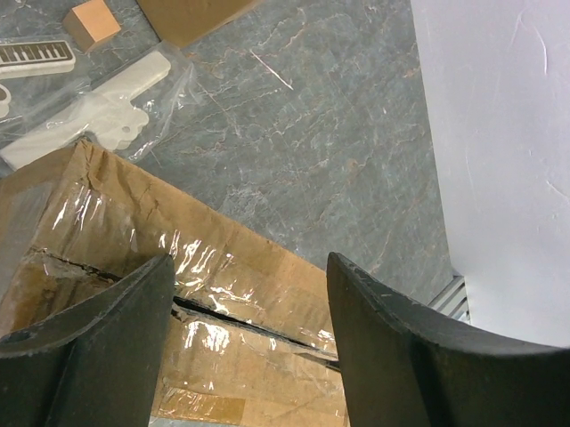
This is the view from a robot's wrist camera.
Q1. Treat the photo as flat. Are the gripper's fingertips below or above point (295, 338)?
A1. The gripper's fingertips appear above point (295, 338) in the photo.

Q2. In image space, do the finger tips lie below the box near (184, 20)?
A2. Yes.

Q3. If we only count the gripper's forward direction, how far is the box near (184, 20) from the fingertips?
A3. The box near (184, 20): 0.231 m.

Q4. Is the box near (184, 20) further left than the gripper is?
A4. yes

